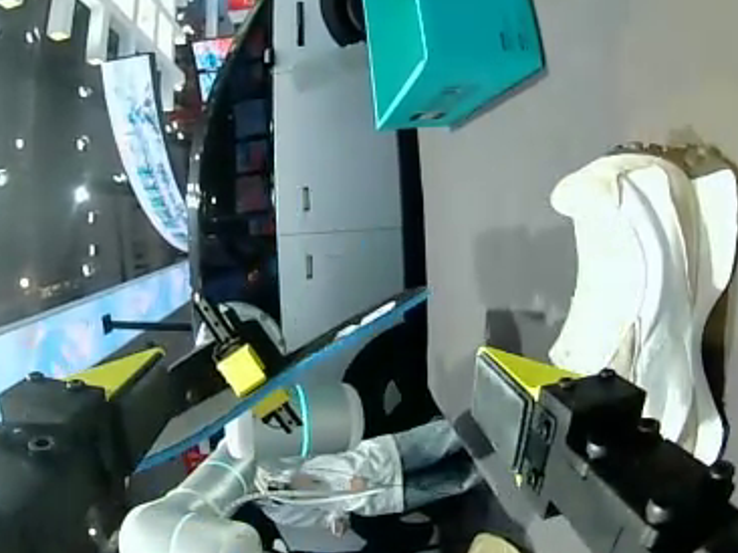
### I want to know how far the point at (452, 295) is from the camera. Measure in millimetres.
857

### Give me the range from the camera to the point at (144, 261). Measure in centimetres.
659.3

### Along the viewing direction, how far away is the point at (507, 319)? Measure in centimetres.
59.9

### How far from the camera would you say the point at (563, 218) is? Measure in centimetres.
42.2

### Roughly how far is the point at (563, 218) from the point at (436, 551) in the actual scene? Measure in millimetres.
3950

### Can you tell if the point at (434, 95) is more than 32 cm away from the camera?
Yes

